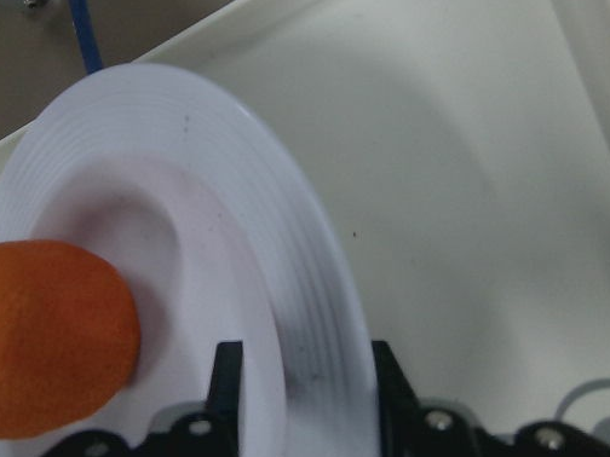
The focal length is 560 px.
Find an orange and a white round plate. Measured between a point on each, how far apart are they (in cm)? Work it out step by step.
Orange: pixel (29, 335), depth ≈ 18.1 cm
White round plate: pixel (144, 167), depth ≈ 19.3 cm
Offset in the image plane ≈ 6.5 cm
Depth offset = 19.3 - 18.1 = 1.2 cm
Total distance = √(offset in the image plane² + depth offset²) = √(6.5² + 1.2²) = 6.6 cm
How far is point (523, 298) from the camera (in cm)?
16.4
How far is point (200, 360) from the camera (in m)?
0.202
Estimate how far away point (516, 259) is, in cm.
16.6
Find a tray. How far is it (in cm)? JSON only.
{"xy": [443, 64], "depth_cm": 18.3}
